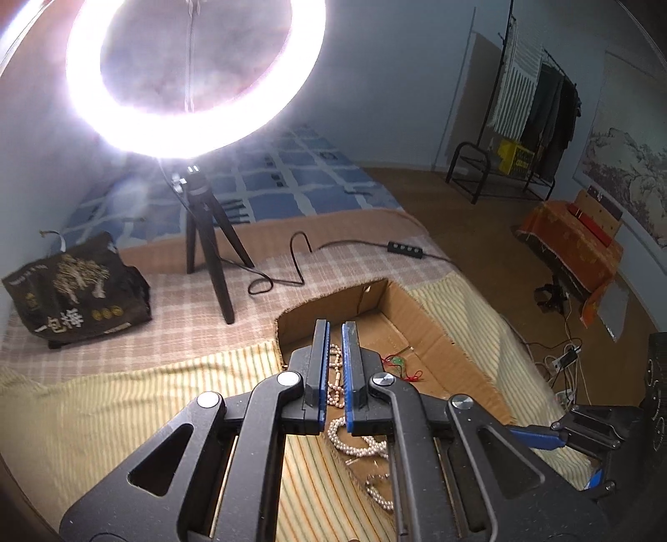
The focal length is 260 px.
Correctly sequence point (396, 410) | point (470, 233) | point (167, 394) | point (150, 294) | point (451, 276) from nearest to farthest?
point (396, 410), point (167, 394), point (150, 294), point (451, 276), point (470, 233)

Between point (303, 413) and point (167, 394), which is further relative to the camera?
point (167, 394)

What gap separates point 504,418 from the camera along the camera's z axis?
0.198 metres

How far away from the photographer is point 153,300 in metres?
0.319

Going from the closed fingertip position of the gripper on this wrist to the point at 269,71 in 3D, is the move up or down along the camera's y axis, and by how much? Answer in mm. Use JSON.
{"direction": "up", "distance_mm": 217}

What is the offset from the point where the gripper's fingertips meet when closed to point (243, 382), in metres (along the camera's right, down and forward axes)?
(-0.104, 0.101, 0.129)

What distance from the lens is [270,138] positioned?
39.65 inches

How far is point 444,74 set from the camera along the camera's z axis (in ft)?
4.559

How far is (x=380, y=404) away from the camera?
72mm

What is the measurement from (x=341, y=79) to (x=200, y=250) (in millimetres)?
1427

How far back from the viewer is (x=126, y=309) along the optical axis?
0.253 metres

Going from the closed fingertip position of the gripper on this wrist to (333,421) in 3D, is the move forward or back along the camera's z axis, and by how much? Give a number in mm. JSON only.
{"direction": "forward", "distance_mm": 106}

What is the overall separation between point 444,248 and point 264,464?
122.3 cm

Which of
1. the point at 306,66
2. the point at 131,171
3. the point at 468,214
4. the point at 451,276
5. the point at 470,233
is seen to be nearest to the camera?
the point at 306,66

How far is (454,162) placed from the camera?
5.540 ft

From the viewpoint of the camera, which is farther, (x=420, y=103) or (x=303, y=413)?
(x=420, y=103)

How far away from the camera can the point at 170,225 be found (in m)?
0.472

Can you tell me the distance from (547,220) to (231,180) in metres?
1.630

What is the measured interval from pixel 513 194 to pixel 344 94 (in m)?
1.861

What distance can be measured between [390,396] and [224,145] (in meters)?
0.264

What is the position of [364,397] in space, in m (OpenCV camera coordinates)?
(0.010, 0.042, 0.074)

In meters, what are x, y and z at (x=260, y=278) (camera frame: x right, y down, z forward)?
(-0.115, 0.022, 0.389)

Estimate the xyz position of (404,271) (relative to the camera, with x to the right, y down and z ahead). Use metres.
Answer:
(0.124, 0.013, 0.443)

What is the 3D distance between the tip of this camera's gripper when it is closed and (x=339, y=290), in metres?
0.172

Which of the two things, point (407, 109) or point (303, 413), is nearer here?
point (303, 413)

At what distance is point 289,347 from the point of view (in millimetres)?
299

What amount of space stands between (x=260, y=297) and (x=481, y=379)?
312 millimetres
